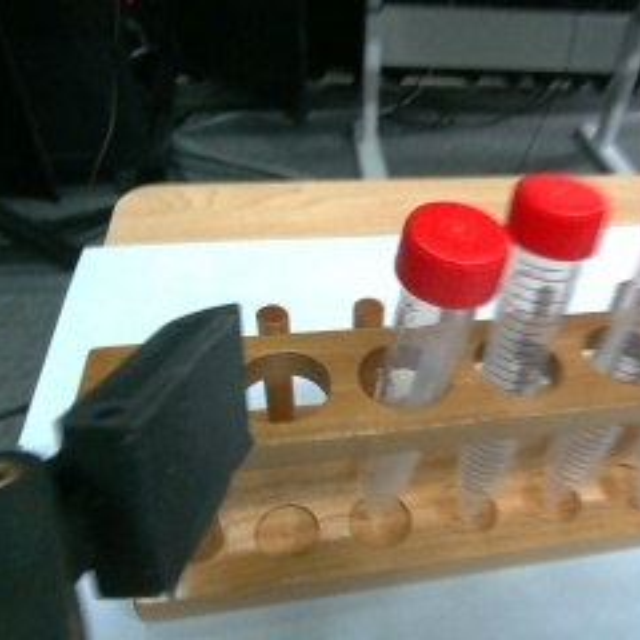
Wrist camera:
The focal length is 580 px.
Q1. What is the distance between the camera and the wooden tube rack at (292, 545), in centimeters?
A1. 18.3 cm

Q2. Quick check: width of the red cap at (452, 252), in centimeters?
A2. 1.9 cm

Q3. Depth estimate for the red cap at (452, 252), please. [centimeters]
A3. 10.5 cm

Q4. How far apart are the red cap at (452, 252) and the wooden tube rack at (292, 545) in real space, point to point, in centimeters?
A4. 12.3 cm

